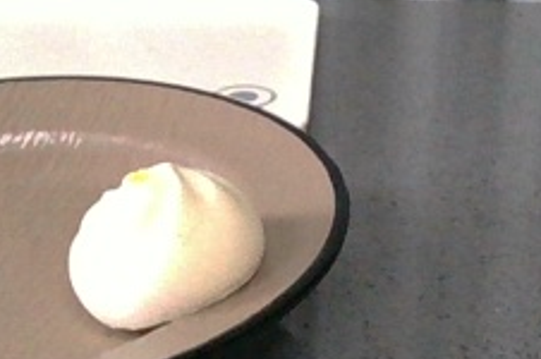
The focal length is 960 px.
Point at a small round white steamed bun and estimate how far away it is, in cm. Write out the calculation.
Position in the image: (173, 240)
Opposite edges: (75, 286), (247, 200)
Span in pixels = sqrt((247 - 75)**2 + (286 - 200)**2) = 192 px
True span ~ 5.5 cm
Distance = focal length * true span / span in pixels = 960 * 5.5 / 192 = 27.5 cm
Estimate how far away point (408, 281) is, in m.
0.360
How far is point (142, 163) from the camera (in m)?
0.368
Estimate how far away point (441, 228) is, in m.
0.398
